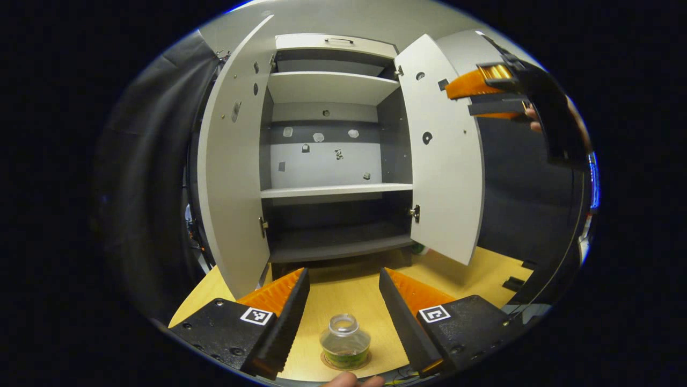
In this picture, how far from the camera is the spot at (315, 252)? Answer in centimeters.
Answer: 47.7 centimeters
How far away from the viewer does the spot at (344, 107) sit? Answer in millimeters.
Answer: 697 millimeters
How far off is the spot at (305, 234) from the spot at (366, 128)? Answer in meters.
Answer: 0.590 meters
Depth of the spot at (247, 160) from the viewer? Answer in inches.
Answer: 12.7 inches
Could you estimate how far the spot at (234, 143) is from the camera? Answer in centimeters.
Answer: 24.5 centimeters
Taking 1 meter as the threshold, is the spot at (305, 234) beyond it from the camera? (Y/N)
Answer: N
